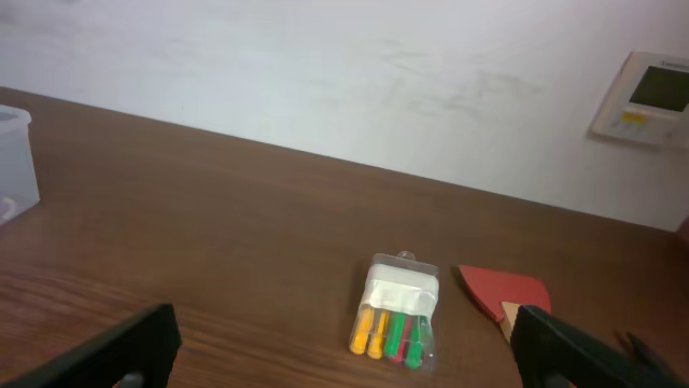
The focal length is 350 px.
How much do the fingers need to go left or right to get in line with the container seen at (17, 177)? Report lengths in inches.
Left 12.7 in
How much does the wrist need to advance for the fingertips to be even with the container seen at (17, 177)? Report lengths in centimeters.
24.3 cm
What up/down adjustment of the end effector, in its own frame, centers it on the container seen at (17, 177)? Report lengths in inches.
Down 2.2 in
